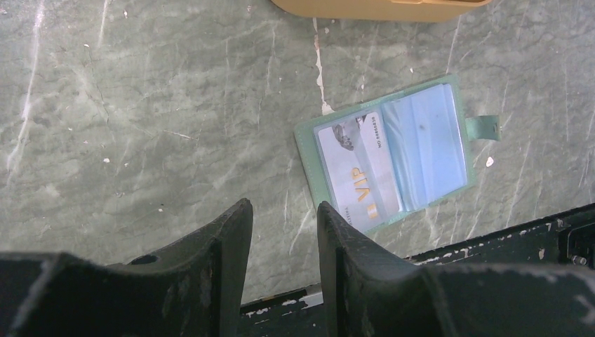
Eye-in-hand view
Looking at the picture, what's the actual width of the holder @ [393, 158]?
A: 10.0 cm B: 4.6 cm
A

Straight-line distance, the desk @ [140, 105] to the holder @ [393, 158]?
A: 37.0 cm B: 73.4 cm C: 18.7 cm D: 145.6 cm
C

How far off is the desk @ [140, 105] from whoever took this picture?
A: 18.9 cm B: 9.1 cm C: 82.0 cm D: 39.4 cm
A

